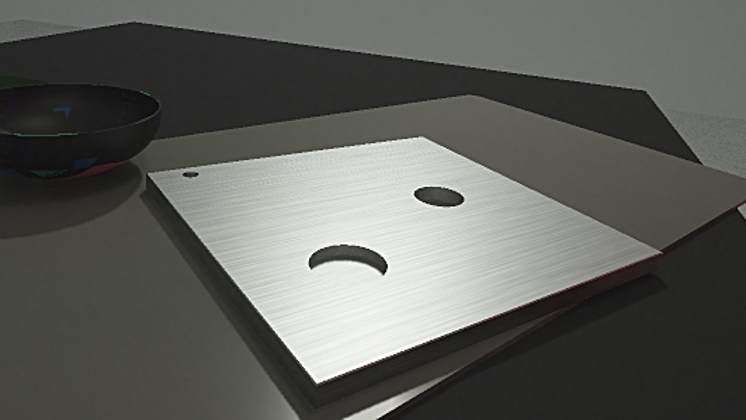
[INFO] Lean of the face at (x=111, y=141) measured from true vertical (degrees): 8
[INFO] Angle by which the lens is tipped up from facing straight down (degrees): 65
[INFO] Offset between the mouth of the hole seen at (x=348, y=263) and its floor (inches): 0.2
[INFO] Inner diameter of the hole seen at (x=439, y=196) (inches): 1.1
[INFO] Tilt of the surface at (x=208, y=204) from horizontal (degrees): 0
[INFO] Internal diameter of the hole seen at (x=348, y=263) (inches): 1.3
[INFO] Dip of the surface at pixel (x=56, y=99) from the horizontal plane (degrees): 77
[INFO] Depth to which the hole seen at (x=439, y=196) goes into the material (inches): 0.3
